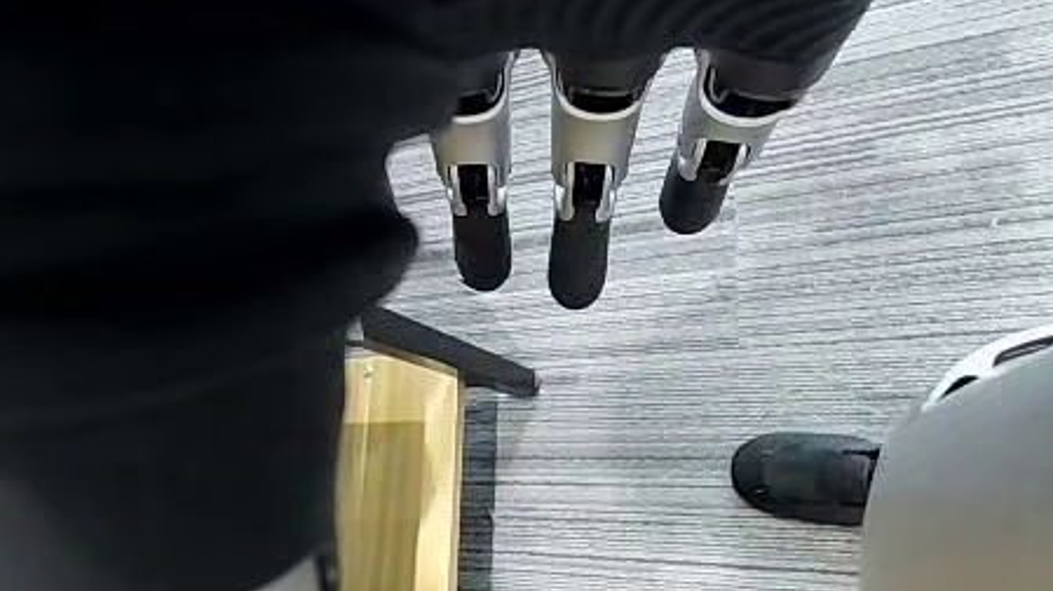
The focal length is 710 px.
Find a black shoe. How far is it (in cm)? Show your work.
Pixel: (810, 479)
Edge pixels: (795, 517), (809, 434)
Size in pixels = √((809 − 795)² + (517 − 434)²) = 84 px
Physical size ≈ 6.1 cm
Depth = focal length × physical size ÷ size in pixels = 710 × 6.1 ÷ 84 = 51.6 cm
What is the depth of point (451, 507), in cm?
54.9
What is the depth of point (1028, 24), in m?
0.532
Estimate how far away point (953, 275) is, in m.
0.516
